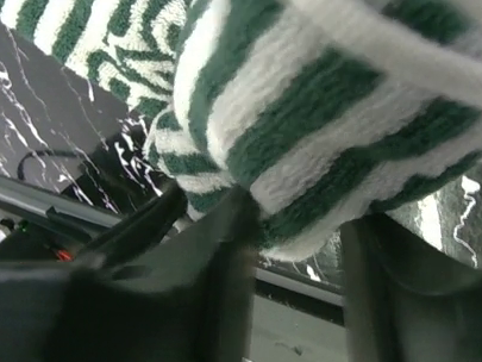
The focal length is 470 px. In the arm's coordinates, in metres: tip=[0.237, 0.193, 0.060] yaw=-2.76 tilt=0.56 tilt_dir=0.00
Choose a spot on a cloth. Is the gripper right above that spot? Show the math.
Cloth: at (340, 72)
Spot straight below the gripper: (363, 101)
Offset right in the image ≈ 0.024 m (measured in the arm's xy plane; from this camera angle, the point appears left of the landing spot)
Offset up in the image ≈ 0.062 m
Image right, in the arm's axes = (cos(yaw), sin(yaw)) = (cos(-2.76), sin(-2.76)) = (-0.928, -0.372)
Image up, in the arm's axes = (-sin(yaw), cos(yaw)) = (0.372, -0.928)
Move = offset right × image right + offset up × image up = 0.024 × (-0.928, -0.372) + 0.062 × (0.372, -0.928) = (0.001, -0.066) m
Target = tip + move = (0.237, 0.193) + (0.001, -0.066) = (0.238, 0.127) m
Length of the move = √(0.001² + (-0.066)²) = 0.066 m
Lined up (within 0.02 m)? 0.066 ≥ 0.02, so no
